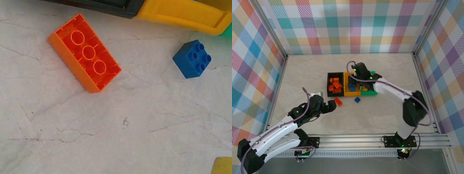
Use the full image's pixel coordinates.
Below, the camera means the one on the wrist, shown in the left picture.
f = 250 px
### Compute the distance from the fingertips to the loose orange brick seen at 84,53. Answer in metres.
0.140

